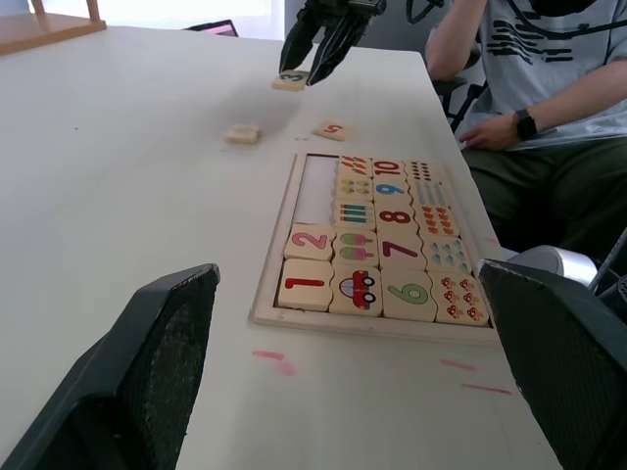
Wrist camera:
The camera's distance to the point at (271,444) is greater than its distance to the point at (554,402) by 0.077m.
The point at (150,162) sits 0.322m from the camera.
By my estimate, the point at (313,383) is 0.171m from the camera.
The z-distance from the camera to the point at (246,431) is 0.152m.
The point at (271,444) and the point at (554,402) sit about 0.111m from each other.
In this image, the depth of the point at (177,192) is roughly 0.288m.
